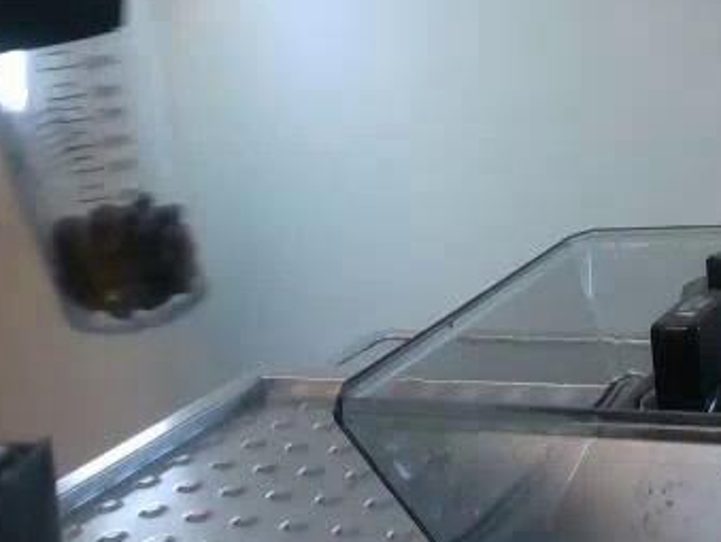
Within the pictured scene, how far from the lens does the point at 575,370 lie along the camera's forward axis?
393 mm

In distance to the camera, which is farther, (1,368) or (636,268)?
(1,368)

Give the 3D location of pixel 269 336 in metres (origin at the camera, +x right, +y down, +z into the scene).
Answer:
(-0.101, 0.073, 1.445)

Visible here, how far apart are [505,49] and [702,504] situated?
95.8 cm

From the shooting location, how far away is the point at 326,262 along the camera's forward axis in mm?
1383

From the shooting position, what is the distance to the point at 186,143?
4.762 ft

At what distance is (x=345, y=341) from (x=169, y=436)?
0.94 meters

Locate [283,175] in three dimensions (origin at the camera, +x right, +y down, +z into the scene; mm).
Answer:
(-82, -103, 1390)

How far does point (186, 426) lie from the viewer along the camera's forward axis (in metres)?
0.47

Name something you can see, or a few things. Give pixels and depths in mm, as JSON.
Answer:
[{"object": "espresso machine", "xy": [230, 532], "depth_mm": 412}]

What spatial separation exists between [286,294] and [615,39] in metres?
0.47

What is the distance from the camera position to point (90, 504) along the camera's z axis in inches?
17.05

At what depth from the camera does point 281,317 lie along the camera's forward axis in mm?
1429

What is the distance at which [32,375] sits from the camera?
1630mm

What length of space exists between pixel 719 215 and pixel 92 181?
895mm

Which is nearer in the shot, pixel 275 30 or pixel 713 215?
pixel 713 215

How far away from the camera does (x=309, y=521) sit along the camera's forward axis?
41.0 centimetres

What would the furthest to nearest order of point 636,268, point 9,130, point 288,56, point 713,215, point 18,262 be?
point 18,262, point 288,56, point 713,215, point 636,268, point 9,130
